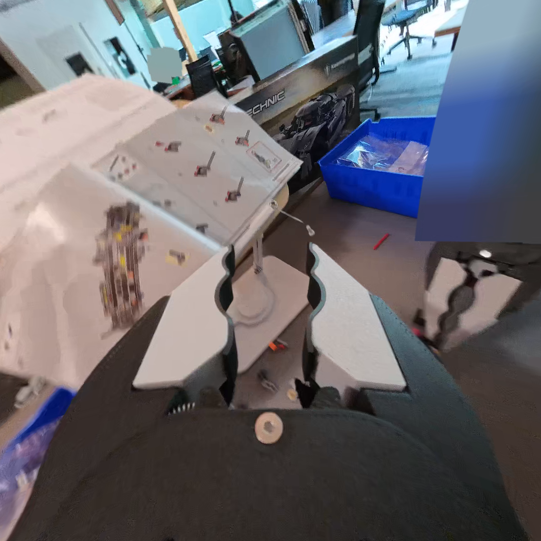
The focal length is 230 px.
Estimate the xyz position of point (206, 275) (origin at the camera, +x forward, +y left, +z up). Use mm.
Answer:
(104, 29, -3)

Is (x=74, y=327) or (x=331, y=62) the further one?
(x=331, y=62)

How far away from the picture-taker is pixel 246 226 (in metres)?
0.324

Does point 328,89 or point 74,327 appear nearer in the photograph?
point 74,327

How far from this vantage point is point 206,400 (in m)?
0.057

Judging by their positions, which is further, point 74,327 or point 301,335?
point 301,335

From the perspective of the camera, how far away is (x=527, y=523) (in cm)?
20.3

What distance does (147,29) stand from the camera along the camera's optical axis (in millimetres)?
4974

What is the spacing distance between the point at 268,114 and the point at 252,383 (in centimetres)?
55.4

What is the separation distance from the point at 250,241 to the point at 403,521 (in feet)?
0.978

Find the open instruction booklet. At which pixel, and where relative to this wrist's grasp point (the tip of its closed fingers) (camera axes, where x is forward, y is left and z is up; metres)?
[117, 205], offset (0.097, 0.168, 0.056)

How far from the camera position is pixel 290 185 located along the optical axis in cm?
65.1

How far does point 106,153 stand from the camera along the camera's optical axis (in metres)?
0.289

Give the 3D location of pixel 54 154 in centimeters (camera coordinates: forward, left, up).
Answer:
(27.9, 26.5, 14.2)

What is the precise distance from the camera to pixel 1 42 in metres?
4.768

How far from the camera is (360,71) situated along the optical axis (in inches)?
77.84

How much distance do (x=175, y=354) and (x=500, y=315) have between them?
0.934 ft

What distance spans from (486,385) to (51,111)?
679mm
